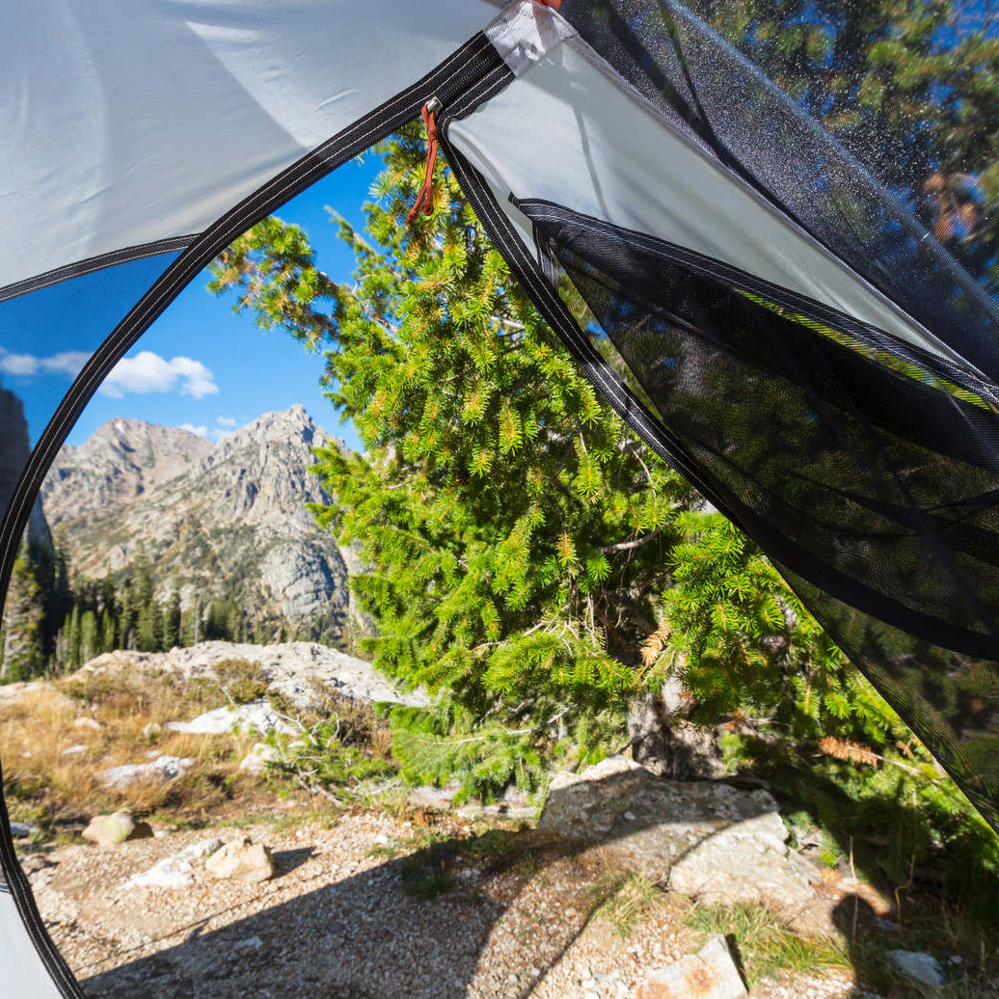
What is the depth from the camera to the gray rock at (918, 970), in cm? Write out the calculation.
Edge pixels: (885, 954), (943, 980)
Physical size across the line of sight ≈ 26.1 cm
Size in pixels = sqrt((943 - 885)^2 + (980 - 954)^2) = 64 px
Focal length ≈ 580 px
Depth = focal length * physical size / size in pixels = 580 * 26.1 / 64 = 236.5 cm
